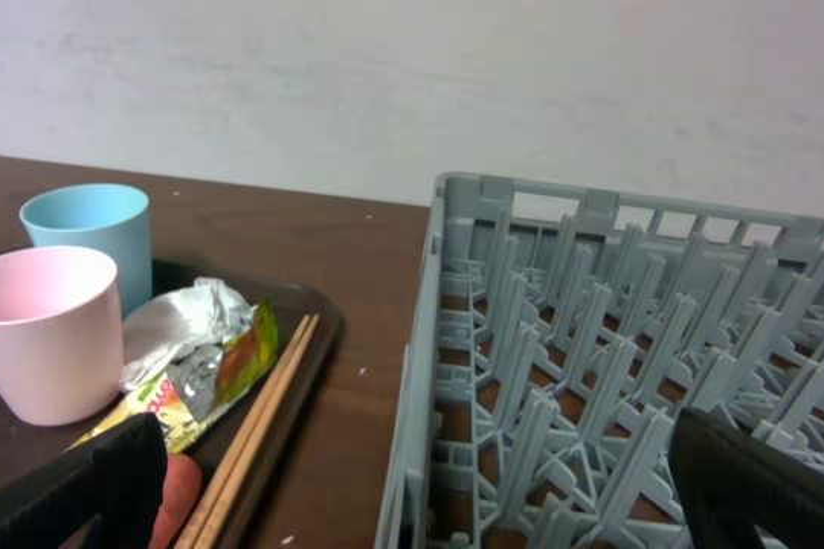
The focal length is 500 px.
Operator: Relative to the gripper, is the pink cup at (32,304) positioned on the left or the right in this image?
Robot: left
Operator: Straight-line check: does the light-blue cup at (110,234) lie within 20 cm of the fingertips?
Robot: no
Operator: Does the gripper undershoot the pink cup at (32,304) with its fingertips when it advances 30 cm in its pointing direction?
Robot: no
